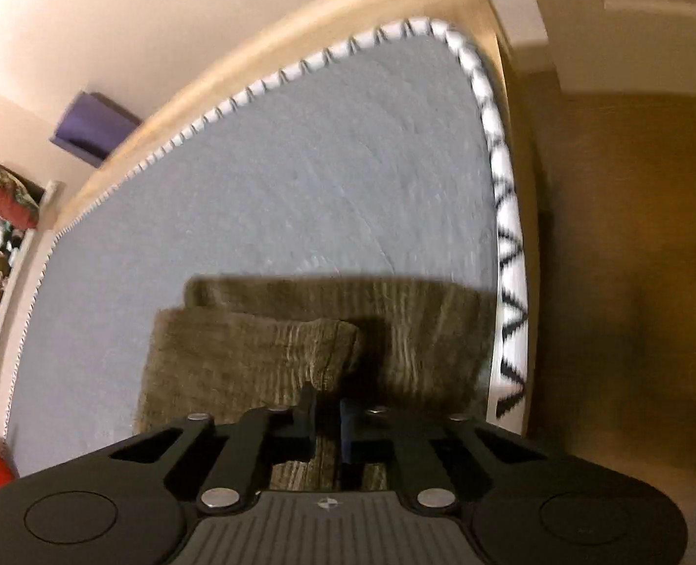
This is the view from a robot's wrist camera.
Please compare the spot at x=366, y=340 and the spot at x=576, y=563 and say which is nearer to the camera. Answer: spot at x=576, y=563
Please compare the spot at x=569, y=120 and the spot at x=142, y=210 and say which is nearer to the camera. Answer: spot at x=142, y=210
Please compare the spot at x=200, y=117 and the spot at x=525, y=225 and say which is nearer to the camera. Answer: spot at x=525, y=225
